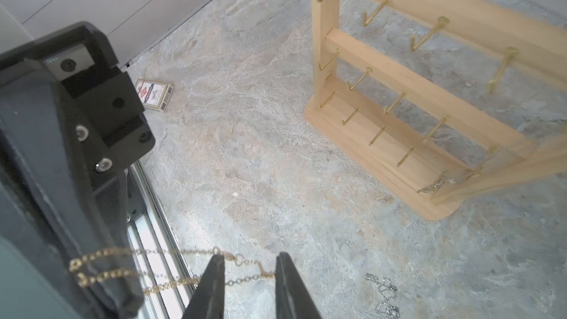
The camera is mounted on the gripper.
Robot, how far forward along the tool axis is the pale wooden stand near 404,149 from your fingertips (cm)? 20.9 centimeters from the fingertips.
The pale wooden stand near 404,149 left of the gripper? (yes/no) no
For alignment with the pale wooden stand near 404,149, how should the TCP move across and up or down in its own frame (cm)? Shift 19.9 centimeters to the right and 8.1 centimeters down.
